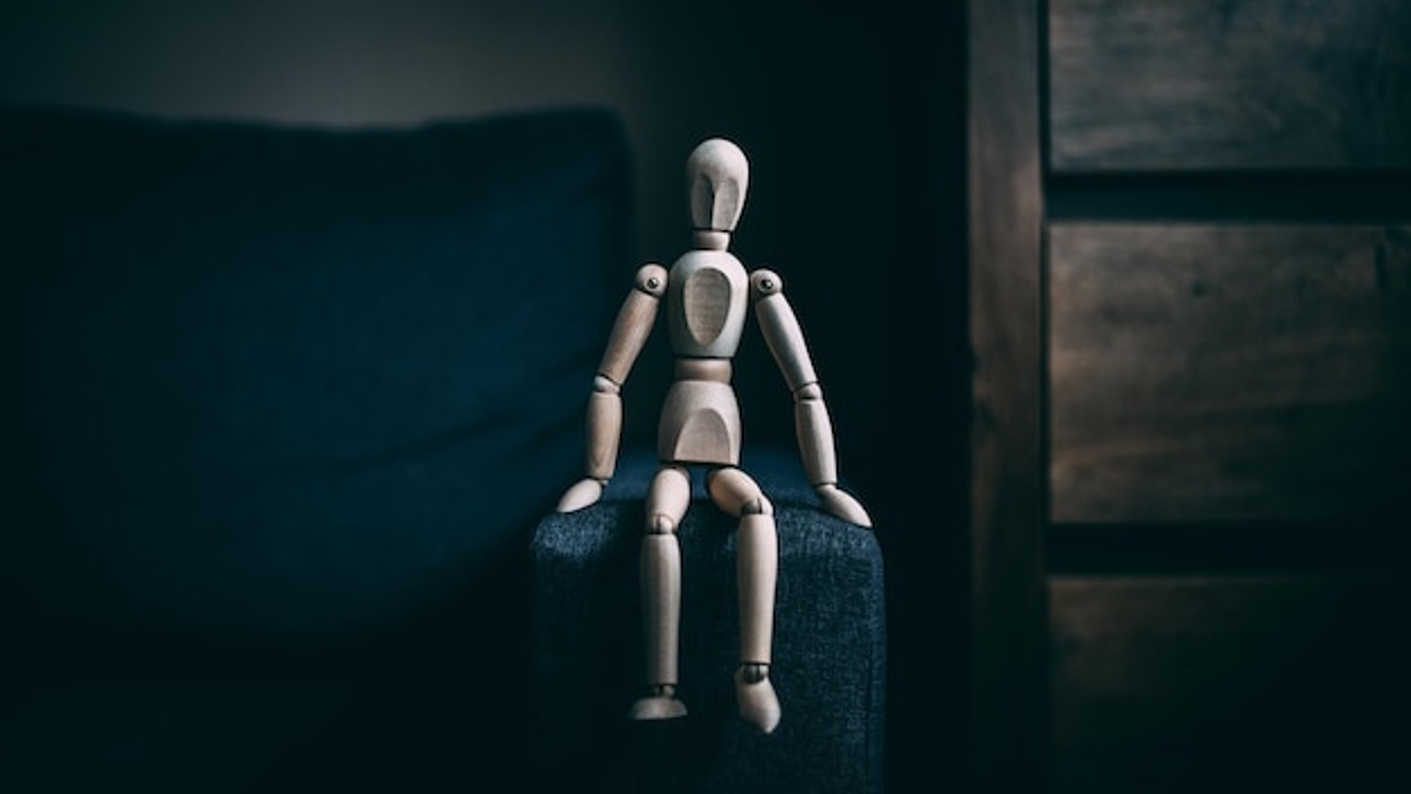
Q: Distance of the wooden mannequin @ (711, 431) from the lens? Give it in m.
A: 0.560 m
